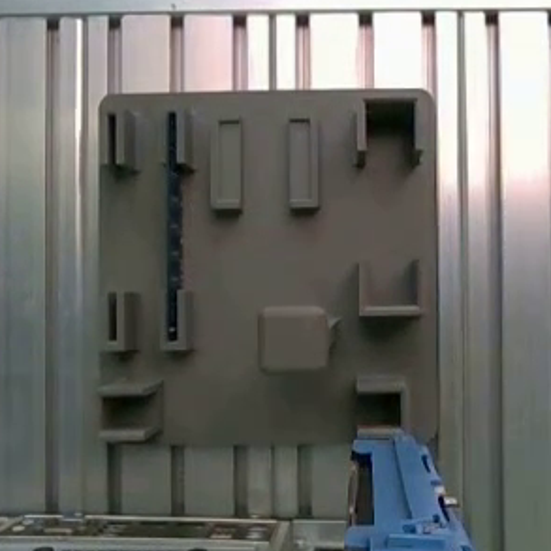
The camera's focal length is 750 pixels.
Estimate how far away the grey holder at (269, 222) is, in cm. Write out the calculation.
Real size ≈ 21.5 cm
Opposite edges: (268, 93), (268, 444)
Apparent size = 444 - 93 = 351 px
Depth = focal length · real size / apparent size = 750 · 21.5 / 351 = 45.9 cm
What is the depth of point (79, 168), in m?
0.464
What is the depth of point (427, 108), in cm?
45.7
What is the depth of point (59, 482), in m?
0.461
